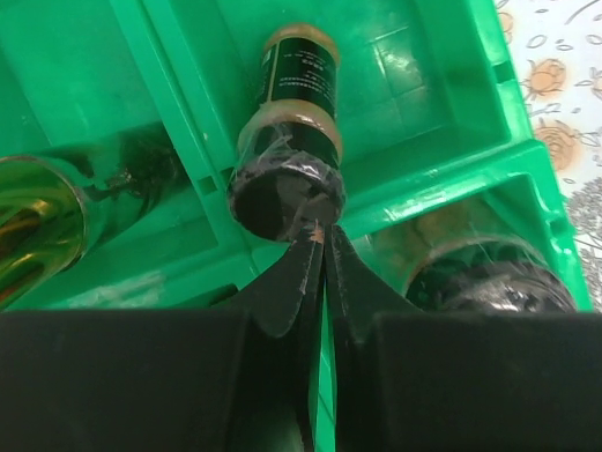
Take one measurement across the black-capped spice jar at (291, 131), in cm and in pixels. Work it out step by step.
Real size ≈ 3.6 cm
Edges: (240, 134), (336, 130)
Apparent size = √((336 - 240)² + (134 - 130)²) = 96 px
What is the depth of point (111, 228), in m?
0.17
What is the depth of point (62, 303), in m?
0.19
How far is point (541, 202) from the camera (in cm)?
17.1
